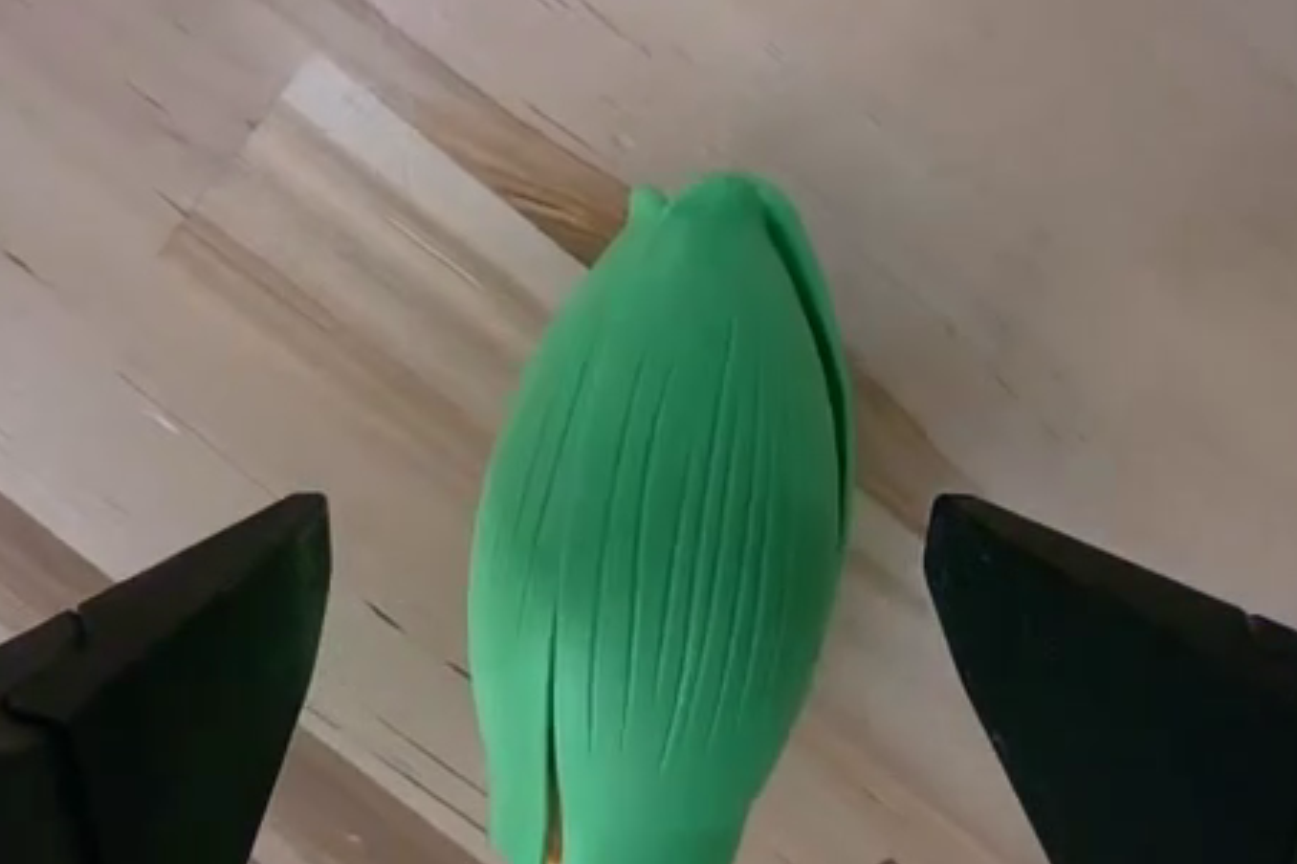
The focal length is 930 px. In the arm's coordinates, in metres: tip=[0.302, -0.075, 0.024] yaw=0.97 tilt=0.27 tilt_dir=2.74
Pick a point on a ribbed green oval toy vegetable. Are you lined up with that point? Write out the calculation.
Ribbed green oval toy vegetable: at (670, 463)
Going straight down, the gripper lands at: (651, 543)
Gap right in the picture ≈ 0.002 m
Gap up in the picture ≈ 0.010 m
Picture right, in the arm's axes = (cos(yaw), sin(yaw)) = (cos(0.97), sin(0.97)) = (0.565, 0.825)
Picture up, in the arm's axes = (-sin(yaw), cos(yaw)) = (-0.825, 0.565)
Move = gap right × picture right + gap up × picture up = 0.002 × (0.565, 0.825) + 0.010 × (-0.825, 0.565) = (-0.007, 0.007) m
Goal = tip + move = (0.302, -0.075) + (-0.007, 0.007) = (0.295, -0.068) m
Distance to move = √((-0.007)² + 0.007²) = 0.010 m
Lined up (within 0.02 m)? 0.010 < 0.02, so yes
